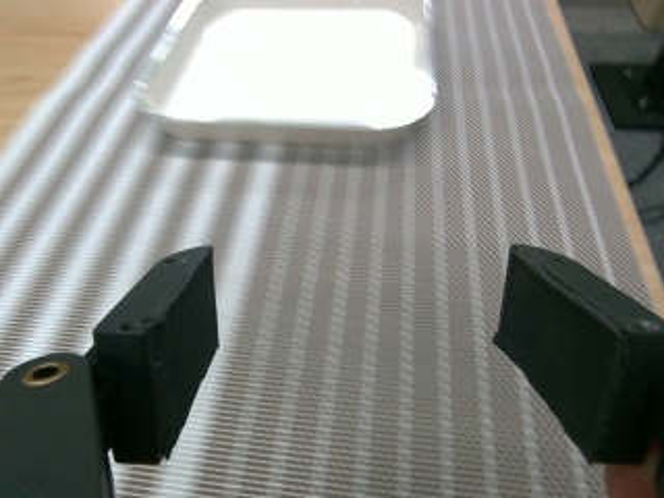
* **more remote of the placemat at (x=351, y=208) and the white plate at (x=293, y=67):** The white plate
* **real distance the placemat at (x=351, y=208) to the white plate at (x=293, y=67):** 11.8 cm
* **point (x=511, y=386) depth:** 15.2 cm
* **less depth (point (x=270, y=393) vs point (x=542, y=339)):** Point (x=542, y=339)
